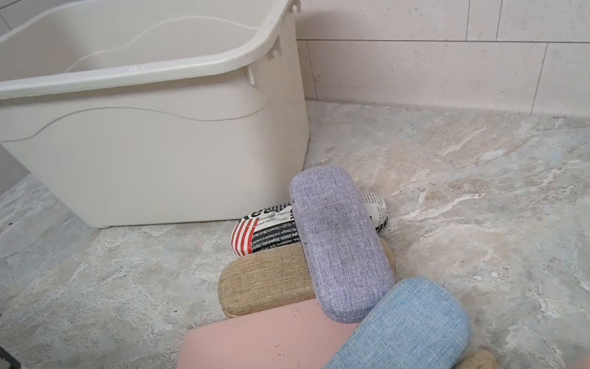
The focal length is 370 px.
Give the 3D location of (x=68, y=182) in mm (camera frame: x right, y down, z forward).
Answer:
(-235, 3, 439)

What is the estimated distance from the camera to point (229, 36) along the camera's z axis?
0.52 metres

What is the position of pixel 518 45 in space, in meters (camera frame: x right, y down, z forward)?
(0.280, -0.161, 0.454)

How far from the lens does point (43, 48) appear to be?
51.1cm

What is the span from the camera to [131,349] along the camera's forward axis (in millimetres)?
351

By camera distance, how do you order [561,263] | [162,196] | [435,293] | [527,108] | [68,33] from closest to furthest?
[435,293], [561,263], [162,196], [527,108], [68,33]

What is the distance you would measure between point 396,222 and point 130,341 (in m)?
0.28

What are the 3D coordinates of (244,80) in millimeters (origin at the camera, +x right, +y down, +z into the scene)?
(-38, -75, 324)

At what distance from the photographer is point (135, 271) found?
1.409 ft

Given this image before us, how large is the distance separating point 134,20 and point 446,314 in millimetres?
498

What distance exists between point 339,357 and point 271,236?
15.6 centimetres

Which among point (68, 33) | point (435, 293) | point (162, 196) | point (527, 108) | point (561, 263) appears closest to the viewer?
point (435, 293)

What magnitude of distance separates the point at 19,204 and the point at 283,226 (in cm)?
45.5

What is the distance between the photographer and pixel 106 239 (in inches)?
19.14

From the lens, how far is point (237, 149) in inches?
14.50

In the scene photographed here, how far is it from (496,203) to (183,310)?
1.108ft

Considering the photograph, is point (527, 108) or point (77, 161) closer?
point (77, 161)

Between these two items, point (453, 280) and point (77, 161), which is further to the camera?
point (77, 161)

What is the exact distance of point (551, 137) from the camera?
16.39 inches

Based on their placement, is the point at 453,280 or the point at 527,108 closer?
the point at 453,280

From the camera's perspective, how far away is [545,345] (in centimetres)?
24.3

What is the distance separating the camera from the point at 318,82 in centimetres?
62.3

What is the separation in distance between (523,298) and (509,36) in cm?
32.2
